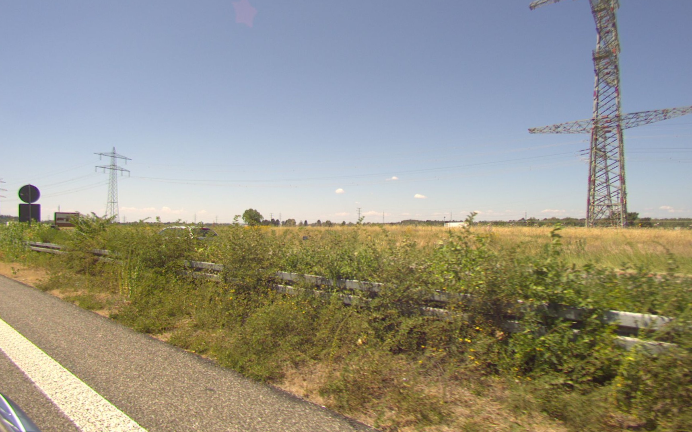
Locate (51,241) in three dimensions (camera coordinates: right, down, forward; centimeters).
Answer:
(-1005, 86, 1335)

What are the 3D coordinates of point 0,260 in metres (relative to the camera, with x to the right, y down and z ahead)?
(-13.49, 1.70, 15.17)

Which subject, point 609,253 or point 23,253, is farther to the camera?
point 609,253

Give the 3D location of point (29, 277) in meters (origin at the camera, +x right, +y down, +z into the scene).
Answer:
(-8.50, 1.61, 10.47)

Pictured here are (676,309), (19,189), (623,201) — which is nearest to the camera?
(676,309)

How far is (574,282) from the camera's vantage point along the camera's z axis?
11.3ft

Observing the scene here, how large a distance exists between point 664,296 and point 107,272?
1025 cm

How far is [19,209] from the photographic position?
16038 mm

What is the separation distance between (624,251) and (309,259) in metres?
21.5

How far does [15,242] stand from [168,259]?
12.8 meters

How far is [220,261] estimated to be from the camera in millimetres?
7255

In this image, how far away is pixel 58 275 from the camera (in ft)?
35.7

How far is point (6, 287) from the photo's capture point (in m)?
8.75

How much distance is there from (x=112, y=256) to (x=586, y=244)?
23.4 meters

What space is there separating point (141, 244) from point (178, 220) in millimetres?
2092

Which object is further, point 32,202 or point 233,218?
point 32,202

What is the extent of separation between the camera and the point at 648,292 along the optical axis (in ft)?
11.1

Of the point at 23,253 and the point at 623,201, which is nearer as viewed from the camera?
the point at 23,253

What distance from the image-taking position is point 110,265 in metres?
9.18

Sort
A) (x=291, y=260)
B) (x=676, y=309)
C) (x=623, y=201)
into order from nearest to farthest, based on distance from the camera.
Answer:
(x=676, y=309)
(x=291, y=260)
(x=623, y=201)

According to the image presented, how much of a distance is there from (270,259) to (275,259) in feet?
0.86

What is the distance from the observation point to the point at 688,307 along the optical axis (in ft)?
9.83

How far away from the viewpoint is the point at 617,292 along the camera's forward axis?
3.24m
